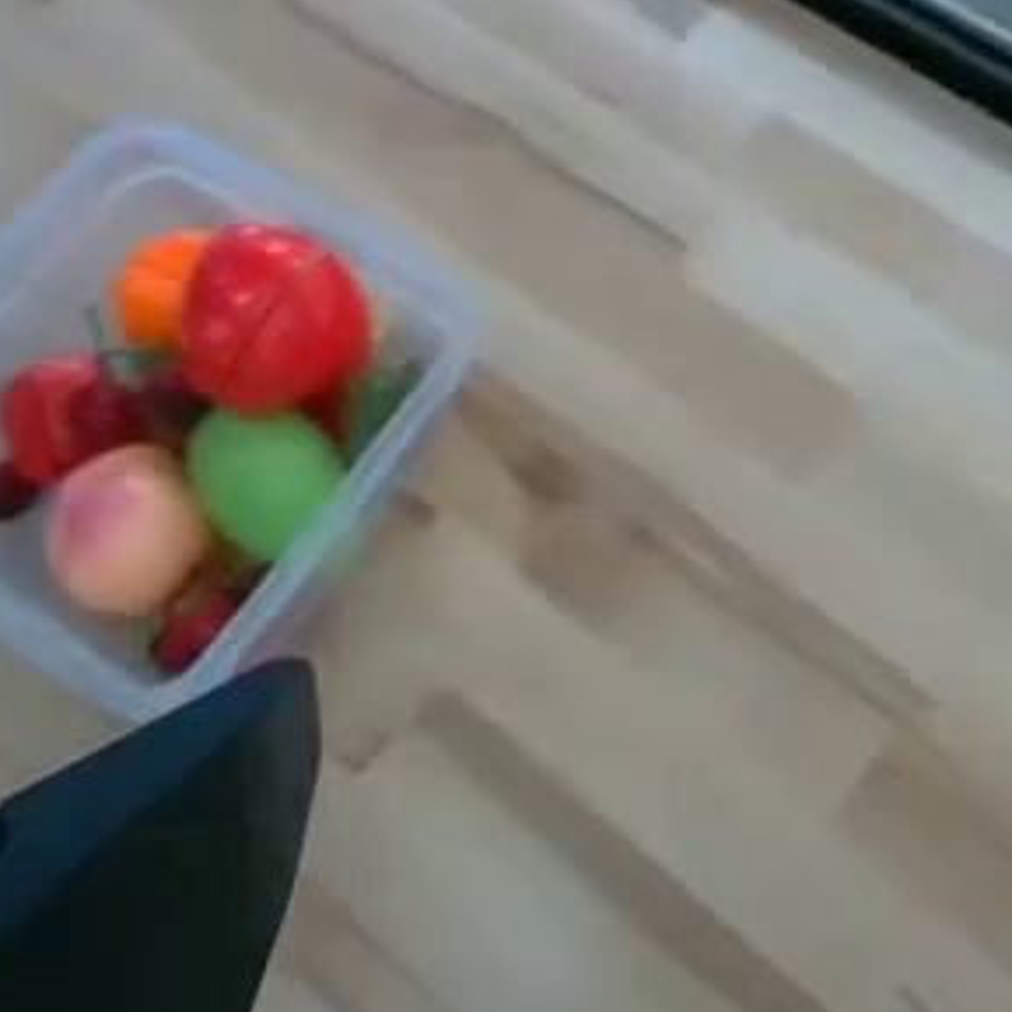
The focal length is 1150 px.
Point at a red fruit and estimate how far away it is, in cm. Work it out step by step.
Pixel: (274, 323)
Edge pixels: (183, 318), (369, 318)
Span in the image = 369 - 183 = 186 px
Physical span ≈ 5.7 cm
Distance from the camera = focal length · physical span / span in the image = 1150 · 5.7 / 186 = 35.2 cm
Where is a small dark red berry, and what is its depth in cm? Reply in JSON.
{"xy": [5, 495], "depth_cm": 40.8}
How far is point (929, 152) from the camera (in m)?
0.465
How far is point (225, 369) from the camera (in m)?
0.358
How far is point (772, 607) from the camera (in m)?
0.396
